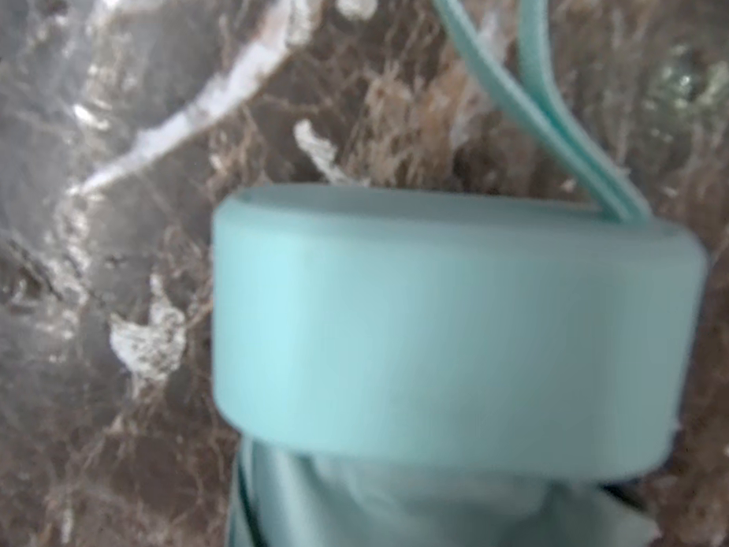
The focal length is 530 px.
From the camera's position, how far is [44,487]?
0.09 m

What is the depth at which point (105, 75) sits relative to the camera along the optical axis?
0.07m

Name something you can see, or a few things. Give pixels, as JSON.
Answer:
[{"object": "mint umbrella", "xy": [451, 323]}]

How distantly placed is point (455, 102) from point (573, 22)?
0.062 feet

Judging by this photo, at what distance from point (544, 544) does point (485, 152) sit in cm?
5.0

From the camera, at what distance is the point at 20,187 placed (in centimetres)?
7.6

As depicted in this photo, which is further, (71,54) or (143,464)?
(143,464)

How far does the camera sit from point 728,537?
0.10 meters

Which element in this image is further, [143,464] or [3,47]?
[143,464]

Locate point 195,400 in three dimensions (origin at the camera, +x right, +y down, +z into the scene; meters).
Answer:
(-0.028, 0.019, 0.088)

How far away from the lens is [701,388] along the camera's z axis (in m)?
0.09

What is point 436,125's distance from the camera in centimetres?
7.7

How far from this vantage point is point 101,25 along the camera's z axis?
70mm

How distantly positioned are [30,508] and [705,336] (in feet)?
0.39

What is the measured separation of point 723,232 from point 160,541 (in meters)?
0.11

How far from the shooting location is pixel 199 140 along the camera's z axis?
0.07 m

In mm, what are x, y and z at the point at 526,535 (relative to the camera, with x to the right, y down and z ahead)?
(21, 31, 69)
